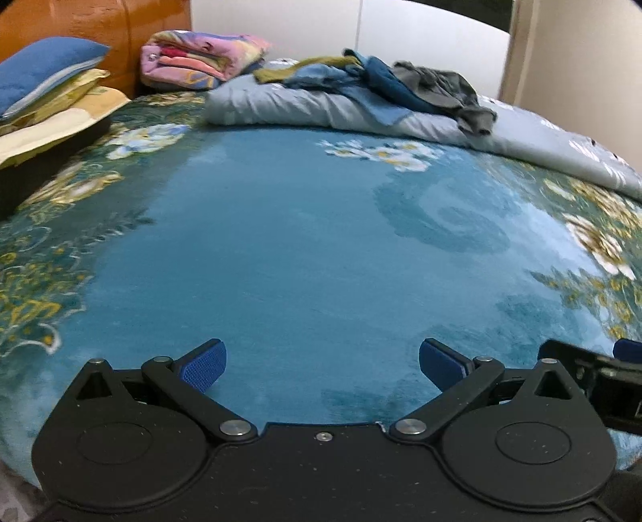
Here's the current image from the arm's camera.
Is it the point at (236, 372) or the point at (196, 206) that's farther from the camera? the point at (196, 206)
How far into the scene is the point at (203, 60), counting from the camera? about 84.3 cm
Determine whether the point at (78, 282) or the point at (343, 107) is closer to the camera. the point at (78, 282)
